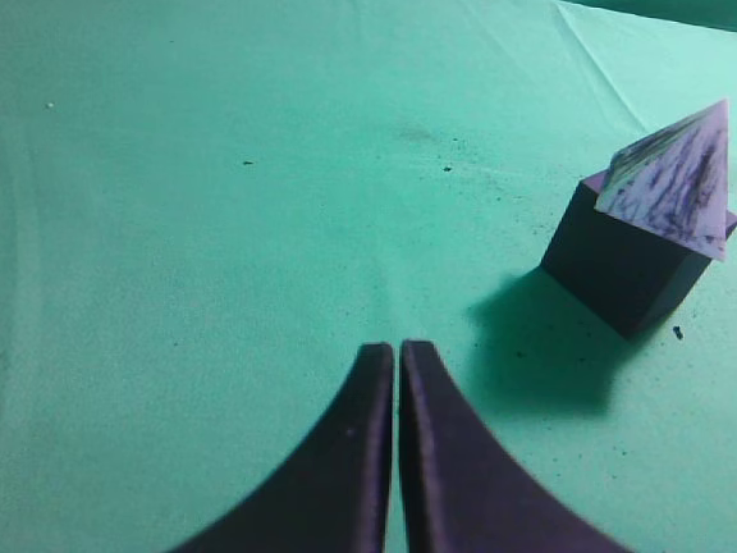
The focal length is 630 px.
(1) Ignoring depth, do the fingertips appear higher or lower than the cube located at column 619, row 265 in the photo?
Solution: lower
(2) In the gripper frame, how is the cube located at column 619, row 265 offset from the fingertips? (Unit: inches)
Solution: 4.3 inches right; 2.2 inches down; 7.1 inches forward
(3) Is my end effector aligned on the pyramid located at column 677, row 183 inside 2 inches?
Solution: no
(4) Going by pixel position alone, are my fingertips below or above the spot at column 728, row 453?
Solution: above
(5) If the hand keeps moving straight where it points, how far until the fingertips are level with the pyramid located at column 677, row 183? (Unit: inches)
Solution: 6.7 inches
